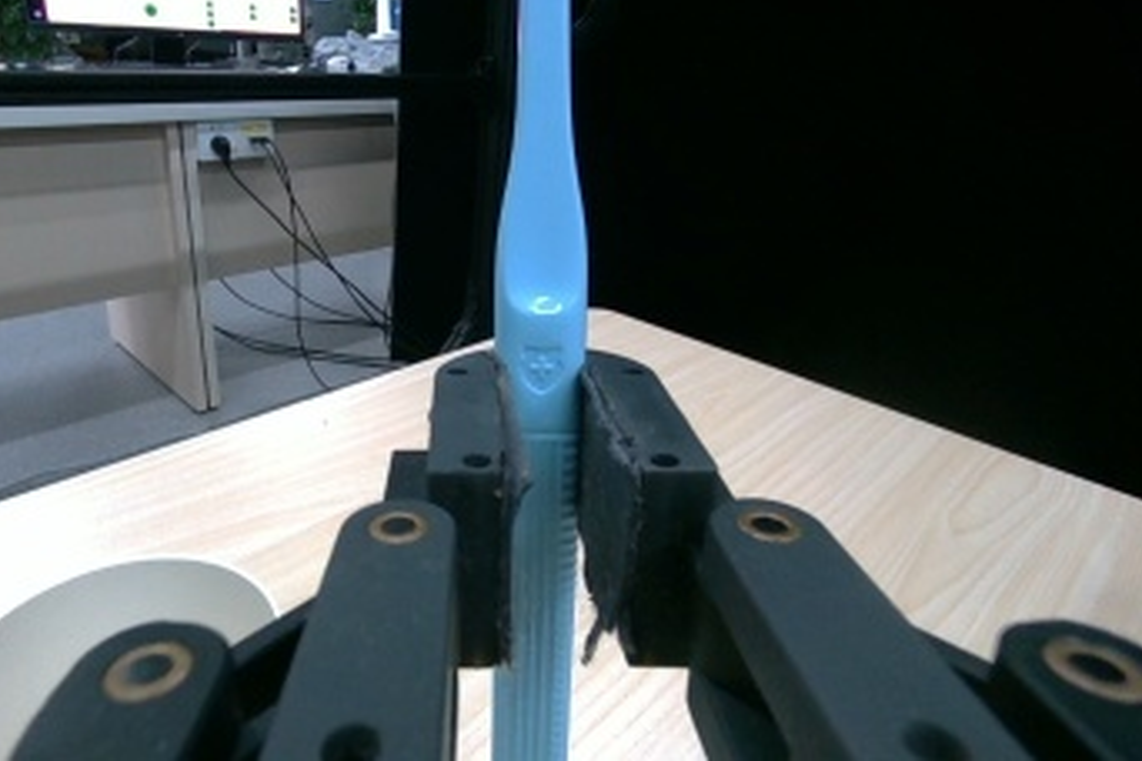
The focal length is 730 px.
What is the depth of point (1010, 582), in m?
0.351
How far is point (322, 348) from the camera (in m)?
1.867
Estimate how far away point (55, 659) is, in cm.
18.8
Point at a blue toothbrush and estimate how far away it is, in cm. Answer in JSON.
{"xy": [542, 255], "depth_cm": 9.4}
